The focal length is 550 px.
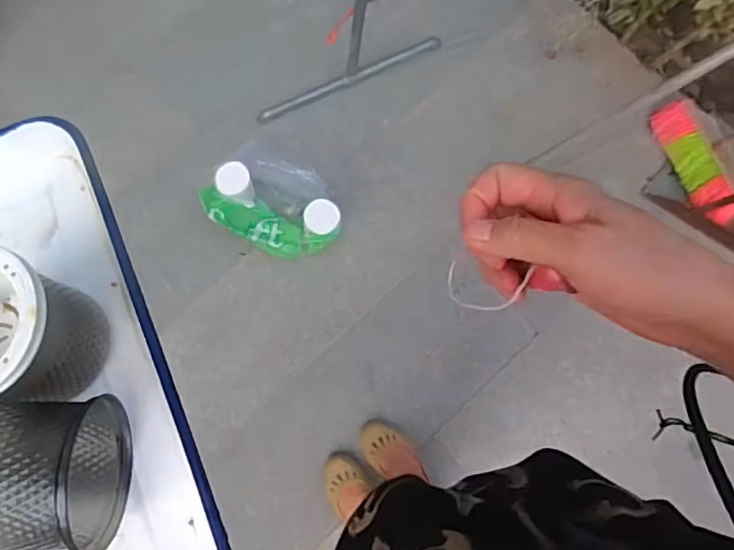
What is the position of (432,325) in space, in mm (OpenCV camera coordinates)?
(150, 120, 1398)

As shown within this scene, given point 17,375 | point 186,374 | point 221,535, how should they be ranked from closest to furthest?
point 17,375
point 221,535
point 186,374

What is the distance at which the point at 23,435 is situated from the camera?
329 millimetres

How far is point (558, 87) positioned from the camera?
1.560m

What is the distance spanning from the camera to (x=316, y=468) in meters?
1.323

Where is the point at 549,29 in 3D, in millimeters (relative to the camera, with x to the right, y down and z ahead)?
(483, -667, 1559)

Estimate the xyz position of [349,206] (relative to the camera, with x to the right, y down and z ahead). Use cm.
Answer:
(-5.2, -17.6, 140.8)

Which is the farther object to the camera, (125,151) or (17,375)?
(125,151)

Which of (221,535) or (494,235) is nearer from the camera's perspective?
(494,235)

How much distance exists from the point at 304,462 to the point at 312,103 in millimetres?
902

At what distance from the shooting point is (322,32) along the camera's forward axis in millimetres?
1505

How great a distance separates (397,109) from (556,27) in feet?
1.576

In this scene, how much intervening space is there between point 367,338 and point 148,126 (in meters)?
0.807

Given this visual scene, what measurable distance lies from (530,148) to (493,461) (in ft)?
2.656

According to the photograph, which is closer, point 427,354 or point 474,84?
point 427,354

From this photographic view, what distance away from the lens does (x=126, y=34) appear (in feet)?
4.386

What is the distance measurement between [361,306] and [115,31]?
94.1cm

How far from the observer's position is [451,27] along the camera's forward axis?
1544 mm

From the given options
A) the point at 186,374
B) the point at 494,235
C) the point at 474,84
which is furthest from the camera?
the point at 474,84

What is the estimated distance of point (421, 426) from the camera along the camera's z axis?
4.494ft

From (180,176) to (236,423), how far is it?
2.185 ft

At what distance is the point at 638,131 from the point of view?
1541mm

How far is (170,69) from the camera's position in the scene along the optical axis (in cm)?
141.7
